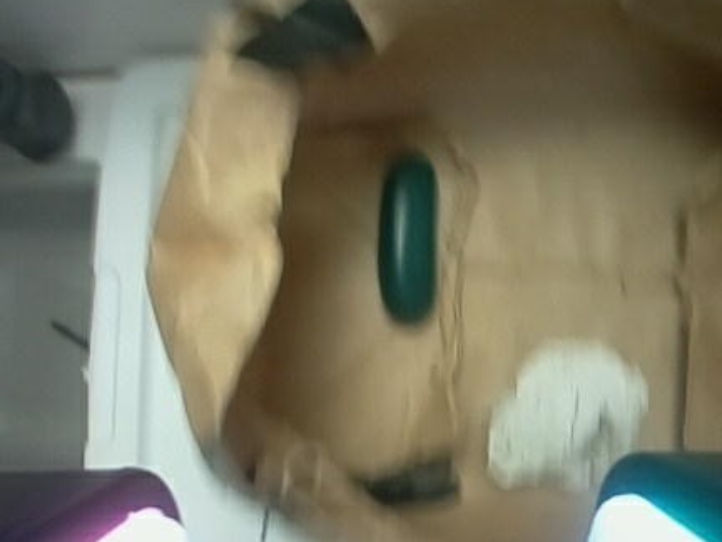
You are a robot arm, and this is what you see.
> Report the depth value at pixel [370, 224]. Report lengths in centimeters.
Around 25.9 centimeters.
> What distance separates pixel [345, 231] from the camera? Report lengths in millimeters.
Around 259 millimeters.
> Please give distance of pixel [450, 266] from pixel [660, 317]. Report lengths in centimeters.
Around 9.8 centimeters.
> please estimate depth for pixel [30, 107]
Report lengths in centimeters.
Around 27.6 centimeters.
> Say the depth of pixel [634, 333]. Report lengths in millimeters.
Around 242 millimeters.
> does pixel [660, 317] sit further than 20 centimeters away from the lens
Yes.
